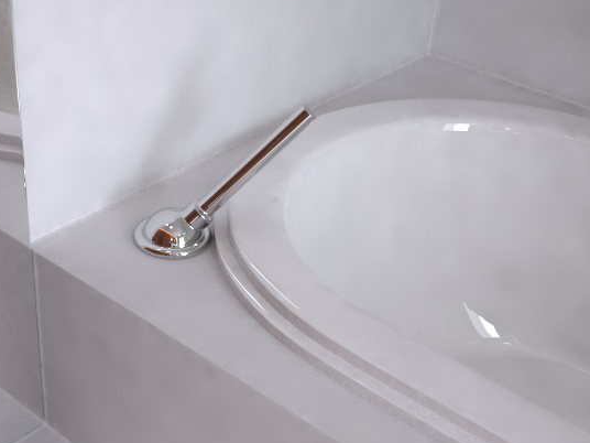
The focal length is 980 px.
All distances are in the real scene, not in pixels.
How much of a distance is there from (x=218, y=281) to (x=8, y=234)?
29cm

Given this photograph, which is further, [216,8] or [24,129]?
[216,8]

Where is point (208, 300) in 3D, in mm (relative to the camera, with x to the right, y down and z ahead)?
(-113, 103, 1267)

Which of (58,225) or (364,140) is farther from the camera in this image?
(364,140)

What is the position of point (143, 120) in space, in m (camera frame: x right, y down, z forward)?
(-0.22, -0.15, 1.44)

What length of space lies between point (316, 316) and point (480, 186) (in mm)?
677

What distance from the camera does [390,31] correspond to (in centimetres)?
191

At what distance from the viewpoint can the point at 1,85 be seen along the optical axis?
3.85ft

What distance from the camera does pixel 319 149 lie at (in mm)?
1593

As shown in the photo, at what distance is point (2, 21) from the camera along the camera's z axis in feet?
3.74

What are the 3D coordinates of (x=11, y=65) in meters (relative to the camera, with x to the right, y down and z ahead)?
(-0.35, -0.19, 1.17)

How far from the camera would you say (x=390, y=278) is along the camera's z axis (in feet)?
5.81

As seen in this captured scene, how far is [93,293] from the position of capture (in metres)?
1.27

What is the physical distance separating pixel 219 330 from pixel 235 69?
516 millimetres

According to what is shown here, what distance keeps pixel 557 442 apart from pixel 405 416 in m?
0.16

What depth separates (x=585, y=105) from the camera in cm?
189

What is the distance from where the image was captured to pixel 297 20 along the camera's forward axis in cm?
165

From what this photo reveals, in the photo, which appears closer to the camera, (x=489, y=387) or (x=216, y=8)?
(x=489, y=387)

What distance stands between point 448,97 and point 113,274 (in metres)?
0.85

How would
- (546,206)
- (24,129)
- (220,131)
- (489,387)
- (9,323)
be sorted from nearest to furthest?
(489,387)
(24,129)
(9,323)
(220,131)
(546,206)

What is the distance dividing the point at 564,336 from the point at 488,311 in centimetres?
14

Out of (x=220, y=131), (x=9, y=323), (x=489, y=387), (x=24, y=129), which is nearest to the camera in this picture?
(x=489, y=387)

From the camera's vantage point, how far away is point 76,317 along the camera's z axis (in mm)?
1322
